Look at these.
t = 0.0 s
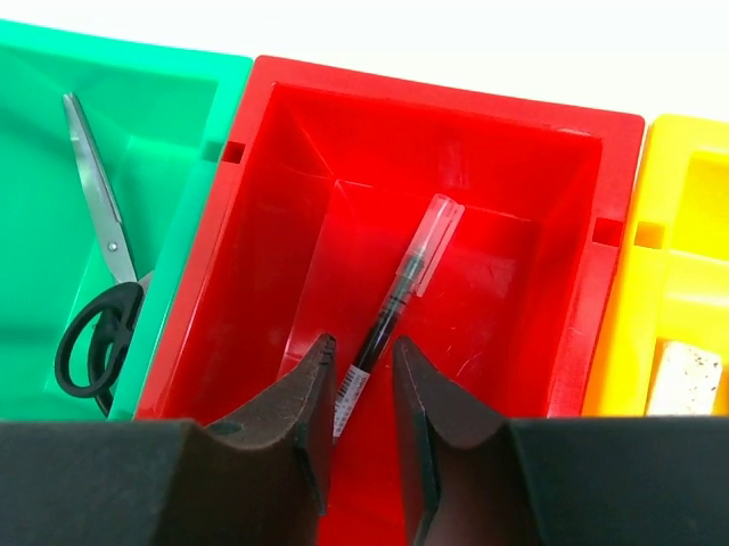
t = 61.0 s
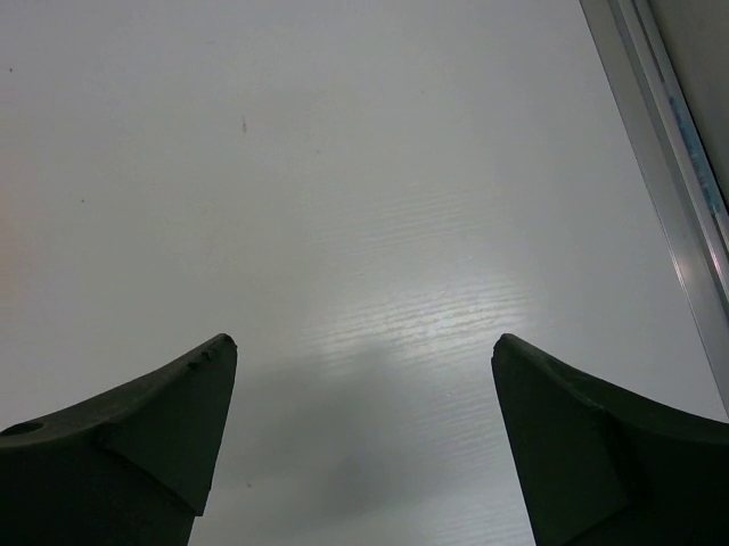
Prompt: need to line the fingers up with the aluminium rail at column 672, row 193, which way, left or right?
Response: right

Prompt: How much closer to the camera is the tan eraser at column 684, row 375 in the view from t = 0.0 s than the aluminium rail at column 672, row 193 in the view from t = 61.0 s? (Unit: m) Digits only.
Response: 0.155

